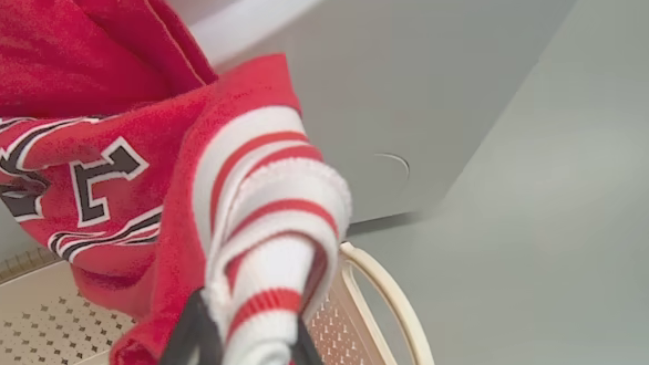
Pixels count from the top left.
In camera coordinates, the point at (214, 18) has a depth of 10.1 in.
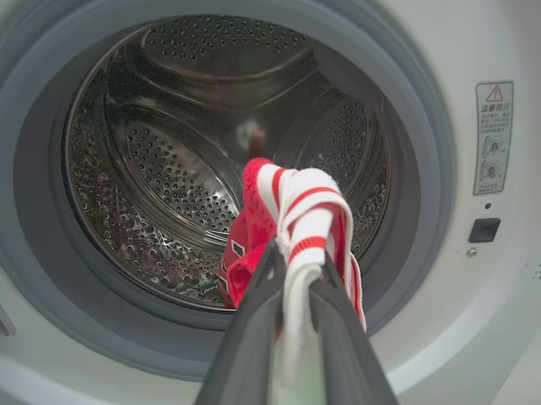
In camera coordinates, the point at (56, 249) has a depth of 9.4 in.
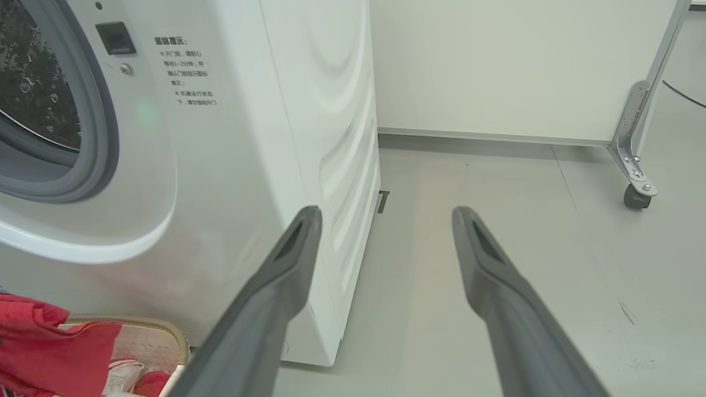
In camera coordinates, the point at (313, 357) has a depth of 18.6 in.
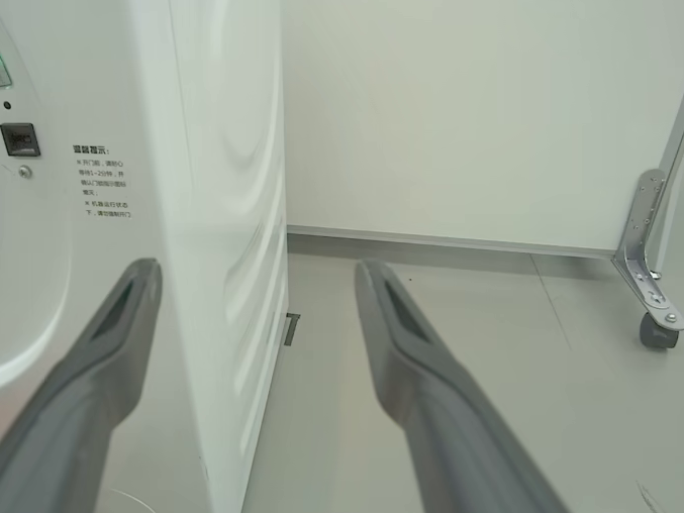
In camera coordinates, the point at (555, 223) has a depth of 38.3 in.
